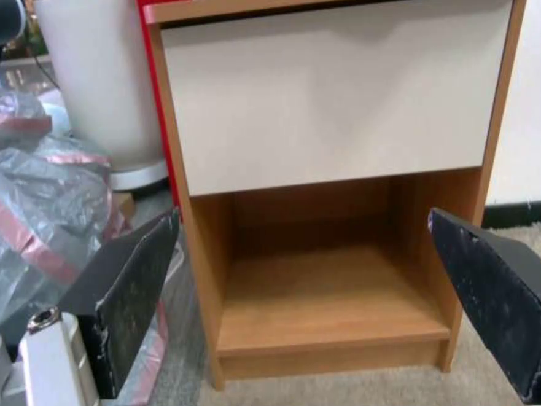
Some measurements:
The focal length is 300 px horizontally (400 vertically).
From where the camera stands, is point 280,311 or point 363,60 closer?
point 363,60
What is the depth value of point 423,338, in m?
about 0.453 meters
depth from camera for point 29,131
(Unit: m)
about 0.739 meters
